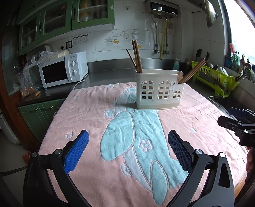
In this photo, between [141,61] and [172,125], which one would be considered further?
[141,61]

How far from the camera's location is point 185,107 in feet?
1.224

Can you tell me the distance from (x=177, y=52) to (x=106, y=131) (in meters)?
1.232

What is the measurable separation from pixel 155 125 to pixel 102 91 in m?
0.347

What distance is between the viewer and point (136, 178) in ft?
0.544

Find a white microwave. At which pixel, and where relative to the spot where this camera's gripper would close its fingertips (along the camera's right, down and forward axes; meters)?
(64, 70), offset (-0.535, -0.306, 0.525)

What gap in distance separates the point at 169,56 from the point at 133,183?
1.342 m

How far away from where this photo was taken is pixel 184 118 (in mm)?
318

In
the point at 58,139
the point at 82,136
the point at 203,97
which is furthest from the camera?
the point at 203,97

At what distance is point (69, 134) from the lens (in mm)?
265

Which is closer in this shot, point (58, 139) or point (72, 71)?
point (58, 139)

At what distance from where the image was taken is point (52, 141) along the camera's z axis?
9.05 inches

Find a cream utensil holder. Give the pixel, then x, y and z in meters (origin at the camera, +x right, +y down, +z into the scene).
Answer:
(159, 90), at (0.109, -0.042, 0.335)

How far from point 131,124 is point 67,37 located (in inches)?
44.70

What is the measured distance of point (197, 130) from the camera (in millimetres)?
265

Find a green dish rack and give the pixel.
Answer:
(215, 78)

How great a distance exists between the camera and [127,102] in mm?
425

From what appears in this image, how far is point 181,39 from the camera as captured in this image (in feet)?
2.877

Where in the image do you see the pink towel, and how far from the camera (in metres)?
[83, 114], 0.353 metres

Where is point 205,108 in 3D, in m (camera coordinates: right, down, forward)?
(0.361, 0.026, 0.357)

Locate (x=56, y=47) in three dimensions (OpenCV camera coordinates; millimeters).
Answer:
(-845, -659, 777)
